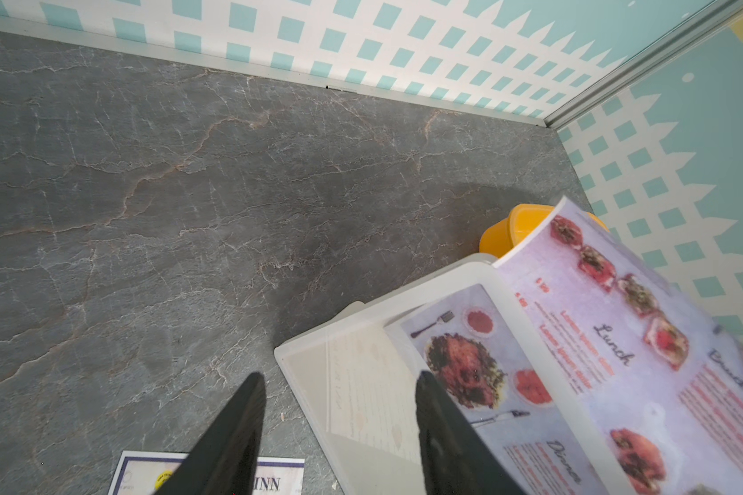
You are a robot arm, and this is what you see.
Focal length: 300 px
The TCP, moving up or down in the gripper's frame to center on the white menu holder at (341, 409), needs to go 13.8 centimeters down.
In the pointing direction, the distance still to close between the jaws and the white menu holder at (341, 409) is 8.2 centimeters.
